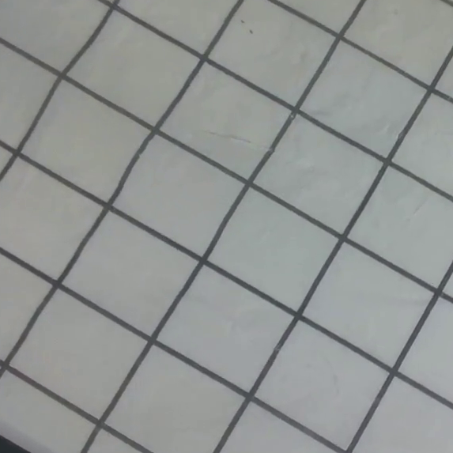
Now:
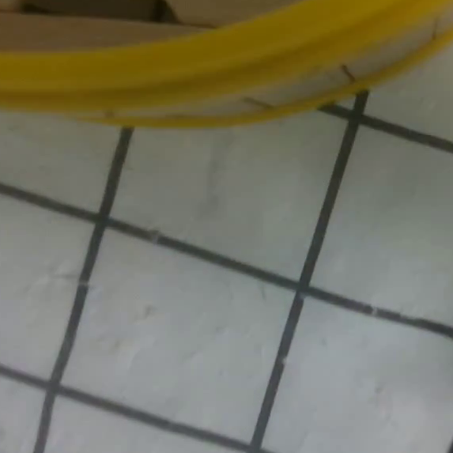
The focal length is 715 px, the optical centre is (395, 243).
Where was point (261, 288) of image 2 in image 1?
[447, 10]
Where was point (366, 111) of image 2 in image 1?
out of view
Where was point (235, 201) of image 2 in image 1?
out of view
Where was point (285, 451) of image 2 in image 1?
[440, 92]
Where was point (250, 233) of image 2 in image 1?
out of view
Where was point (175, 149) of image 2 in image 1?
out of view
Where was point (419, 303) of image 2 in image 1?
out of view
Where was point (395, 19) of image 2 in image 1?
out of view
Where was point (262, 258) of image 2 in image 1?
out of view
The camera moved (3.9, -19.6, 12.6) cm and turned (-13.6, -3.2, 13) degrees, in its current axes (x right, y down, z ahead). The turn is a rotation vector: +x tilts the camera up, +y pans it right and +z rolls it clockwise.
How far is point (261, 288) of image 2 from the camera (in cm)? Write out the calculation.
Same point in image 1: (447, 10)
Lens distortion: small
Corrected for the turn = (447, 10) rotated by (13.6, 3.2, -13) degrees = (414, -209)
Shift in y = -209 − 288 = -497 px
Pixels from centre = -209 − 243 = -452 px
Depth = (focal length × move down − pixels from centre × move ahead) ÷ shift = (715 × (-19.6) − (-452) × 12.6) ÷ (-497) = (-14014 − (-5695.2)) ÷ (-497) = -8318.8 ÷ (-497) = 16.7 cm
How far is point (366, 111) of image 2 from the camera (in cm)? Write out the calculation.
Same point in image 1: out of view, so can't triangulate
Depth ≈ 16.4 cm
